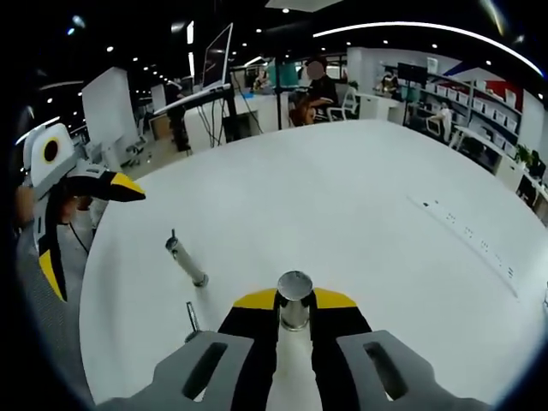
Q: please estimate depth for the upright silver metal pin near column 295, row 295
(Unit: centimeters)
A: 9.3 centimeters
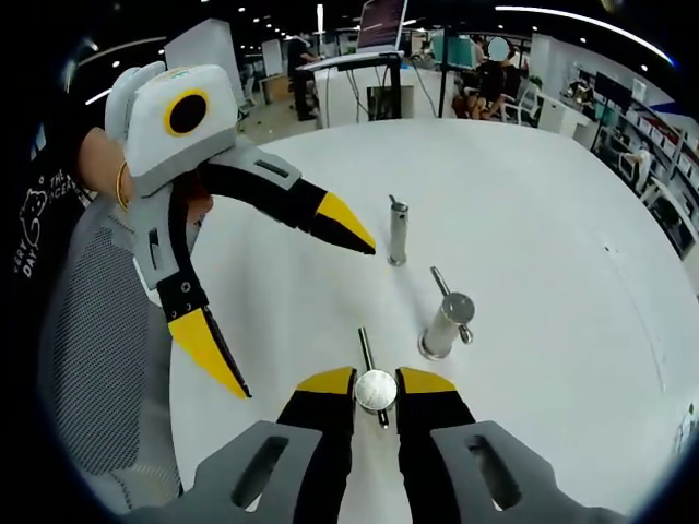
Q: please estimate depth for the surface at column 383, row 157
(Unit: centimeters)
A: 34.3 centimeters
